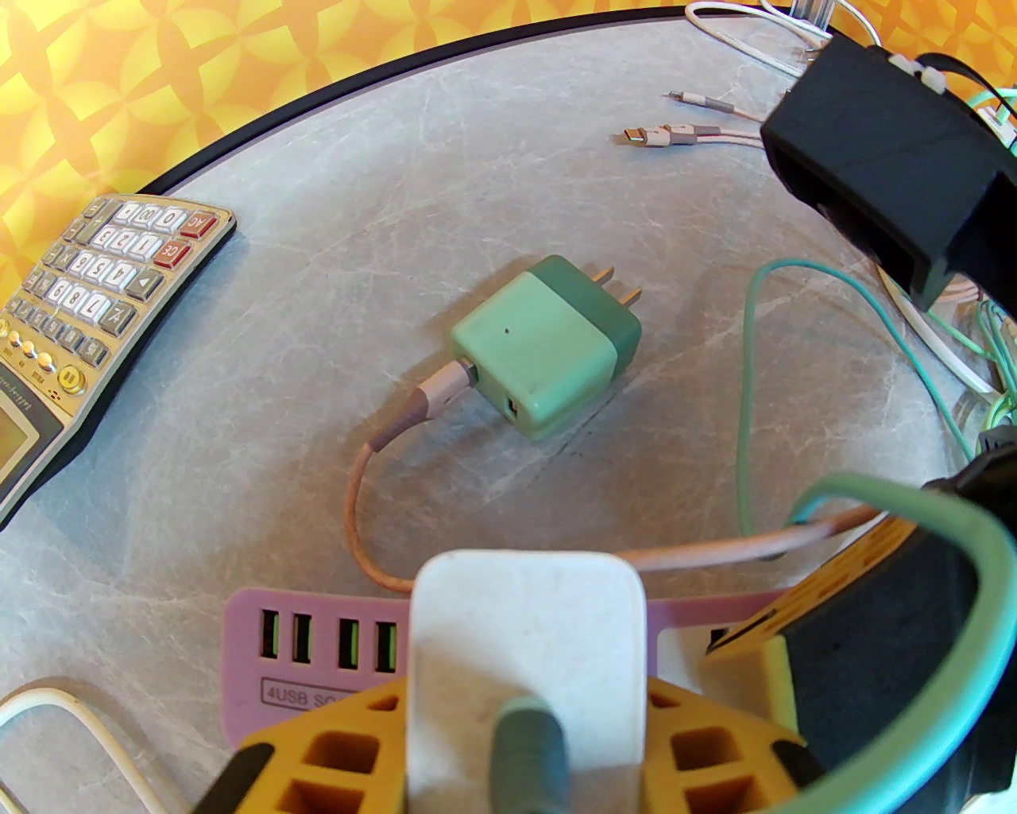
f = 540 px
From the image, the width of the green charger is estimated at 5.0 cm.
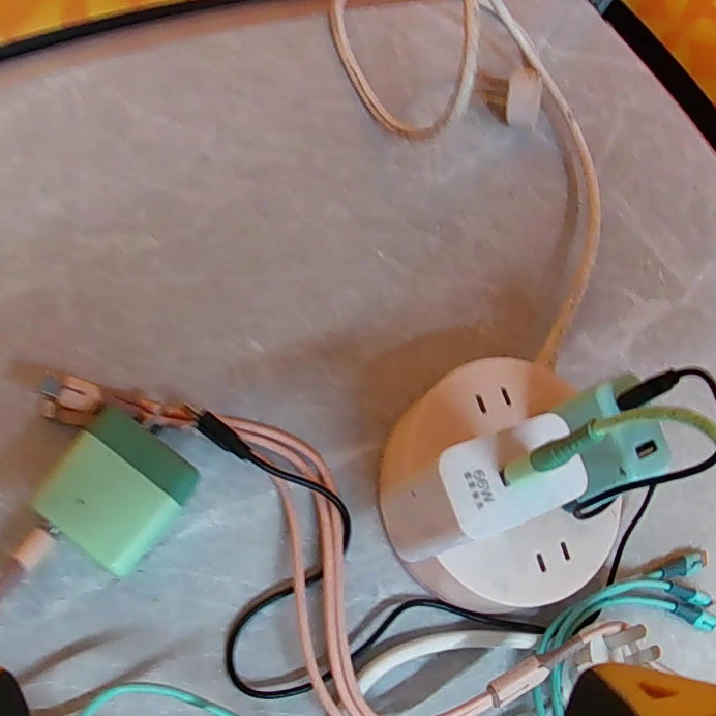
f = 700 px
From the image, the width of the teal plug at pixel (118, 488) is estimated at 4.1 cm.
